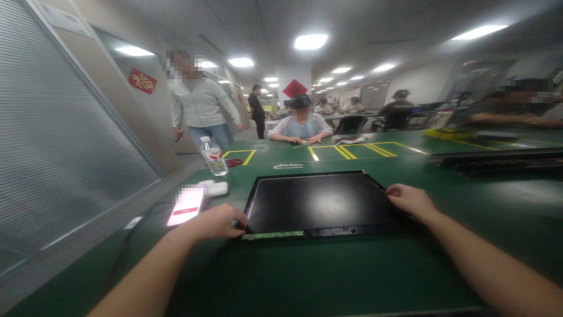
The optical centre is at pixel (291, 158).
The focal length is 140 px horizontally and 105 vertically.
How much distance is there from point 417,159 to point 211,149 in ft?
3.268

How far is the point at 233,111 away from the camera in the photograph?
4.698 feet

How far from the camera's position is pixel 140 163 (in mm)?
1587

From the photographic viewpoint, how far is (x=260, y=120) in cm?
305.9

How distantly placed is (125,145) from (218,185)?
1837mm

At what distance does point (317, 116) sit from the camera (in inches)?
49.43

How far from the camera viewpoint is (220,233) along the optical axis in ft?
0.893

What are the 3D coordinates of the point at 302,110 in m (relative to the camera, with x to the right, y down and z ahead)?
(0.090, -0.511, 1.114)

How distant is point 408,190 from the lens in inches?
13.91

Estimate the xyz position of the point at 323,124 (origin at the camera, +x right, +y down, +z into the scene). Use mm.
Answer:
(301, -422, 1292)

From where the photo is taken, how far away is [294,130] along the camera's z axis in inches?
49.85

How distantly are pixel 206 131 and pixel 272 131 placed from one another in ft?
2.773

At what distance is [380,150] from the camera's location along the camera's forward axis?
83.3 cm

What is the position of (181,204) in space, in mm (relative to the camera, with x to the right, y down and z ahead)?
(-329, 182, 413)

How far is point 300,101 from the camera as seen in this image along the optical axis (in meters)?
1.102
